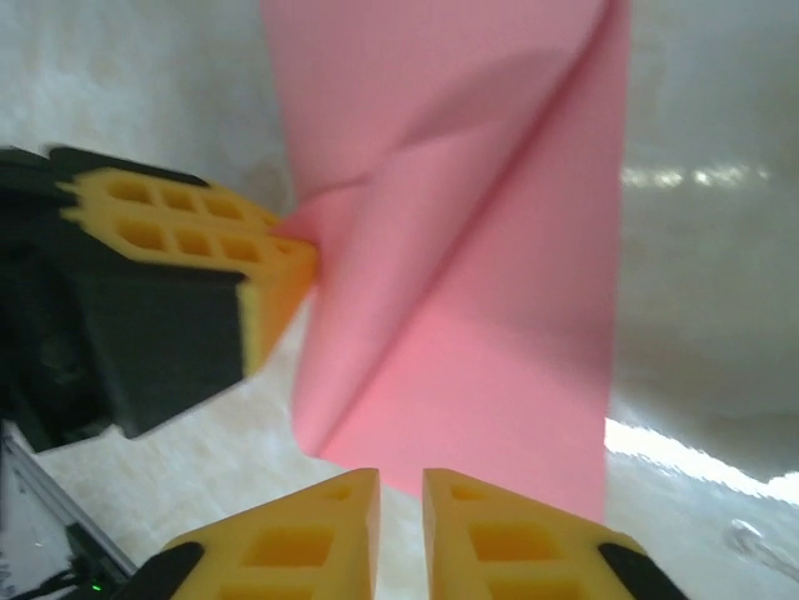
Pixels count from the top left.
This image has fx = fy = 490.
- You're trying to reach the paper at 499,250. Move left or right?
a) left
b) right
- b)
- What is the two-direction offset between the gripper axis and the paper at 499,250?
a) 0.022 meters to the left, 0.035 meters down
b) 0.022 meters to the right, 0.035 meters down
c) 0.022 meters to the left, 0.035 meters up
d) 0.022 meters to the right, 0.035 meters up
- d)
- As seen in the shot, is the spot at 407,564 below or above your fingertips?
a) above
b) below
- b)
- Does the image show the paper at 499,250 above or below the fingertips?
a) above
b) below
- a)
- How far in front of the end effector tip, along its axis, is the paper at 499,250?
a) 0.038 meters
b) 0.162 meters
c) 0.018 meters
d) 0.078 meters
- a)
